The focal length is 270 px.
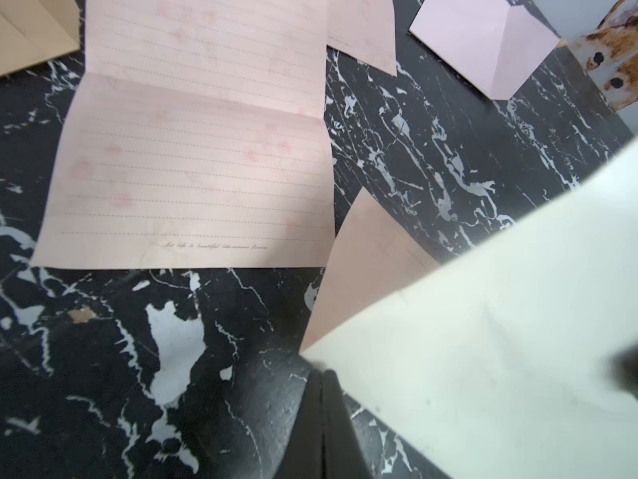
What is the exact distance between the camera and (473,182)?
233 mm

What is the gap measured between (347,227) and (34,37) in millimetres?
189

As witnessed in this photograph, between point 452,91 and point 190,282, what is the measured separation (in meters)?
0.281

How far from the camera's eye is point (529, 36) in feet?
1.067

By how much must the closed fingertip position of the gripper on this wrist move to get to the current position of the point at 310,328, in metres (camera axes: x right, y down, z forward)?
(-0.007, -0.002, 0.053)

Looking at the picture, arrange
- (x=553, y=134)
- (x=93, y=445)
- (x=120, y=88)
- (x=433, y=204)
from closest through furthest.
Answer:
(x=93, y=445) < (x=120, y=88) < (x=433, y=204) < (x=553, y=134)

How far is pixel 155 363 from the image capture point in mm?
122

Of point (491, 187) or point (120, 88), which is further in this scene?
point (491, 187)

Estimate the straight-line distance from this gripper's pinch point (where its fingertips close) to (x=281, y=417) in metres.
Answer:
0.054

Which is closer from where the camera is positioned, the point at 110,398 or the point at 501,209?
the point at 110,398

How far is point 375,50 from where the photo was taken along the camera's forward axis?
231mm

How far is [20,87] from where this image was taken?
0.131 metres

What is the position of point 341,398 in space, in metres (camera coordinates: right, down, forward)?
(0.007, 0.043, 0.079)

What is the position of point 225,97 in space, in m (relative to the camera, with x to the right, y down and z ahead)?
(-0.058, -0.083, 0.167)

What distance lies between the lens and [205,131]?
157 millimetres

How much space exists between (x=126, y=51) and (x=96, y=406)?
0.167m

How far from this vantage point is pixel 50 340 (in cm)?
11.2

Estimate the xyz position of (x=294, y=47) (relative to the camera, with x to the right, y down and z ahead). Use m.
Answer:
(-0.017, -0.123, 0.180)

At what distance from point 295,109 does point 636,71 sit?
562 mm

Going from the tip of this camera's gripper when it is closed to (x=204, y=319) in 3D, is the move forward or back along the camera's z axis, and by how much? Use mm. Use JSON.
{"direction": "forward", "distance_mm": 37}

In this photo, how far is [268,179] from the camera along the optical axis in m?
0.163

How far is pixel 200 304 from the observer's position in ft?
0.440

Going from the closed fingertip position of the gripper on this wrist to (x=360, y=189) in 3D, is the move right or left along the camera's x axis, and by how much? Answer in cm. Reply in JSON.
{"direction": "right", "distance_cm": 2.7}

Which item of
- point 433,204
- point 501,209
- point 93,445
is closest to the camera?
point 93,445

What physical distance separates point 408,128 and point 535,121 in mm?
200

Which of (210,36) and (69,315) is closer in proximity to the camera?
(69,315)

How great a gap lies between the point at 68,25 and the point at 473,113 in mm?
312
